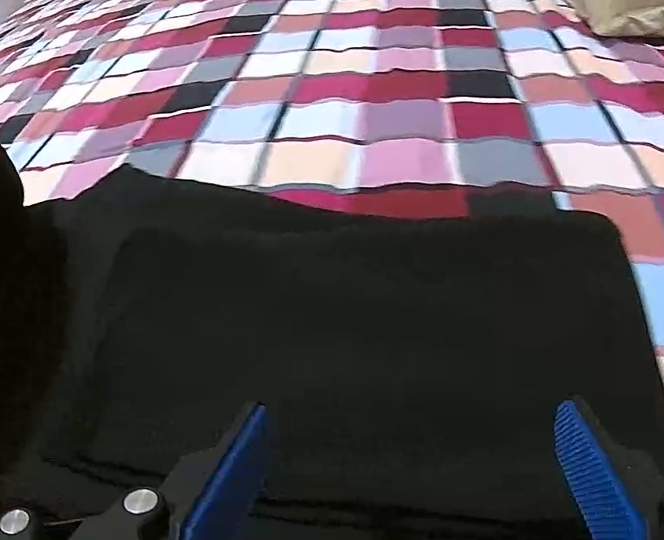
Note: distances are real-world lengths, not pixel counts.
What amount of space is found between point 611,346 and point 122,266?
0.874 feet

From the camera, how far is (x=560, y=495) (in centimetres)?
15.2

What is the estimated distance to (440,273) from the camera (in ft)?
0.76

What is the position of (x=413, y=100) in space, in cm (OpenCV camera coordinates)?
(6.3, -14.0, 37.1)

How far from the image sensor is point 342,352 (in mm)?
215

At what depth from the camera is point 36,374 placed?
0.743ft

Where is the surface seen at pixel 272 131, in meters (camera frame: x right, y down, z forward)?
(-0.049, -0.109, 0.363)

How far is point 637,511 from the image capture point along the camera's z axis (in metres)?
0.06

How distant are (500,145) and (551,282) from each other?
0.459 feet

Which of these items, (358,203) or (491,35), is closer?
(358,203)

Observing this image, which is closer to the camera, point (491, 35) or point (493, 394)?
point (493, 394)

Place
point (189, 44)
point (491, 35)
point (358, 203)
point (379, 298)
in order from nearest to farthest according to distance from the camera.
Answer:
point (379, 298), point (358, 203), point (491, 35), point (189, 44)

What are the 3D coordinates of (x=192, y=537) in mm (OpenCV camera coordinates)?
(-26, 45, 70)

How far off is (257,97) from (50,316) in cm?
25.8

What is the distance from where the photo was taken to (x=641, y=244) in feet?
0.76

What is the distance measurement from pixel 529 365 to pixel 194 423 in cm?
15.2

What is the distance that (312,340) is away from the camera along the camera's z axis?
221mm

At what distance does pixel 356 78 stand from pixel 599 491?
0.40 meters

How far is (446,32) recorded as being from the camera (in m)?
0.47

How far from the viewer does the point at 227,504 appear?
3.37 inches

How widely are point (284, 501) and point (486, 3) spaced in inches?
23.52

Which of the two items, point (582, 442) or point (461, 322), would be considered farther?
point (461, 322)

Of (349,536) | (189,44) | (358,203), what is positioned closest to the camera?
(349,536)
